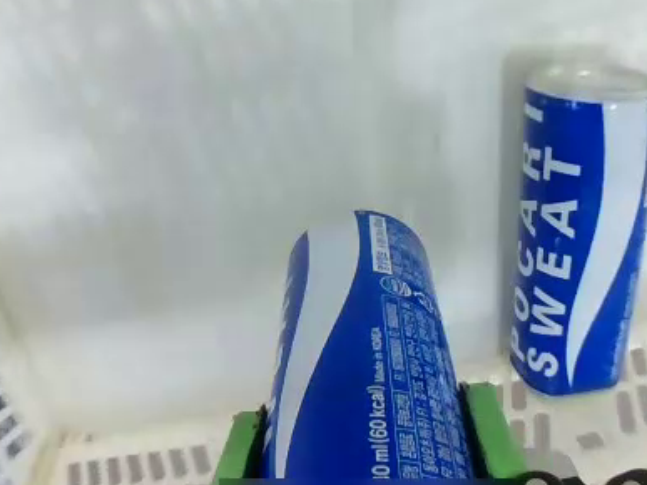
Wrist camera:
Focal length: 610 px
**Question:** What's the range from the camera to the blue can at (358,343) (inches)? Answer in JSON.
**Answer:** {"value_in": 5}

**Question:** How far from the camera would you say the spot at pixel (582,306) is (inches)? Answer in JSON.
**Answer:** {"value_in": 9}

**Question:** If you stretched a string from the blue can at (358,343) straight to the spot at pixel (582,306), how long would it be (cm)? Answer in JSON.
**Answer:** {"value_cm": 14}

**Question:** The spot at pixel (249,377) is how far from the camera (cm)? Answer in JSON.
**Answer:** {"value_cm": 28}

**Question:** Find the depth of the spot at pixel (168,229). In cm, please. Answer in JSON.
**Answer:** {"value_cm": 24}

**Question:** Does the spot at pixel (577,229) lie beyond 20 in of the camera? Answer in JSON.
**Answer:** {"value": false}

